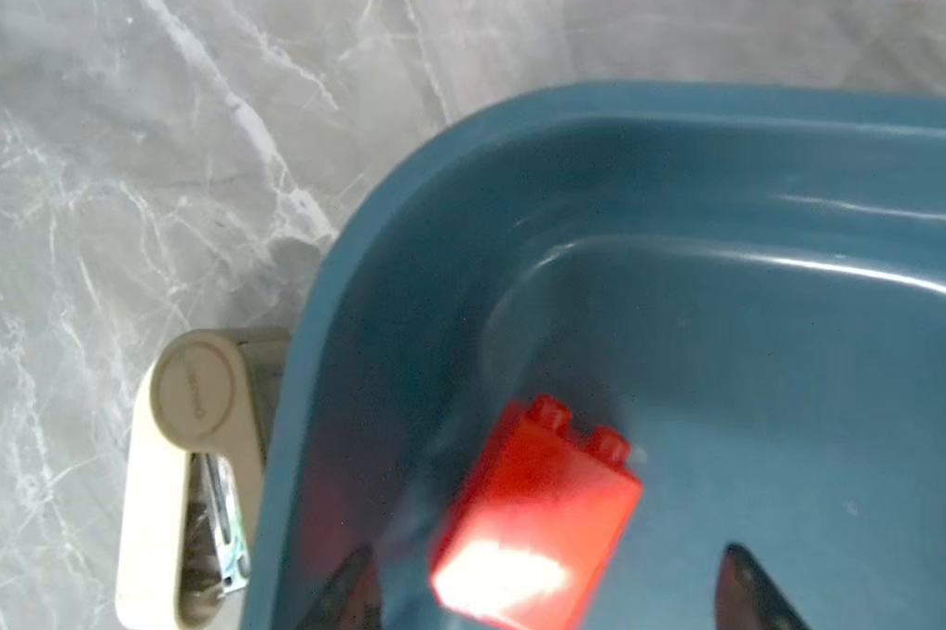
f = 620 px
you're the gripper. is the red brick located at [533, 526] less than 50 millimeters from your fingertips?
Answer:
yes
